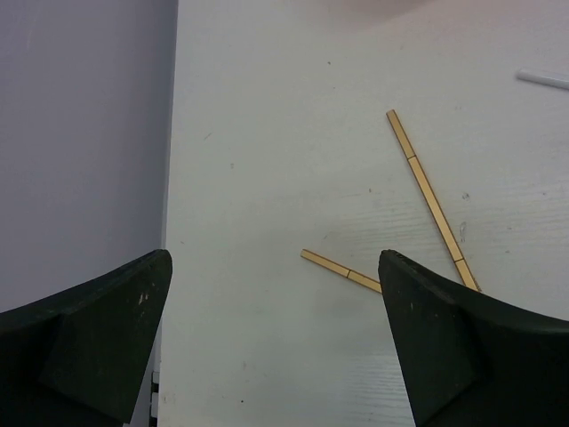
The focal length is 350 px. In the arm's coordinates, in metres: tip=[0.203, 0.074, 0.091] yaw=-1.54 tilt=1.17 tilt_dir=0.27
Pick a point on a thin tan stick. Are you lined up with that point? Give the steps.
Thin tan stick: pixel (339, 269)
Going straight down, the gripper lands at: (348, 270)
Gap right in the picture ≈ -0.007 m
Gap up in the picture ≈ 0.001 m
Picture right, in the arm's axes = (cos(yaw), sin(yaw)) = (cos(-1.54), sin(-1.54)) = (0.031, -1.000)
Picture up, in the arm's axes = (-sin(yaw), cos(yaw)) = (1.000, 0.031)
Move = gap right * picture right + gap up * picture up = -0.007 * (0.031, -1.000) + 0.001 * (1.000, 0.031) = (0.001, 0.007) m
New position = tip + move = (0.203, 0.074) + (0.001, 0.007) = (0.204, 0.081) m
Distance to move = sqrt(0.001^2 + 0.007^2) = 0.007 m
Lined up (within 0.02 m)? 0.007 < 0.02, so yes
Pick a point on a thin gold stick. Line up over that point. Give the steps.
Thin gold stick: pixel (425, 187)
Going straight down, the gripper lands at: (348, 270)
Gap right in the picture ≈ 0.053 m
Gap up in the picture ≈ 0.049 m
Picture right, in the arm's axes = (cos(yaw), sin(yaw)) = (cos(-1.54), sin(-1.54)) = (0.031, -1.000)
Picture up, in the arm's axes = (-sin(yaw), cos(yaw)) = (1.000, 0.031)
Move = gap right * picture right + gap up * picture up = 0.053 * (0.031, -1.000) + 0.049 * (1.000, 0.031) = (0.051, -0.051) m
New position = tip + move = (0.203, 0.074) + (0.051, -0.051) = (0.254, 0.023) m
Distance to move = sqrt(0.051^2 + (-0.051)^2) = 0.072 m
Lined up already (within 0.02 m)? 0.072 >= 0.02, so no
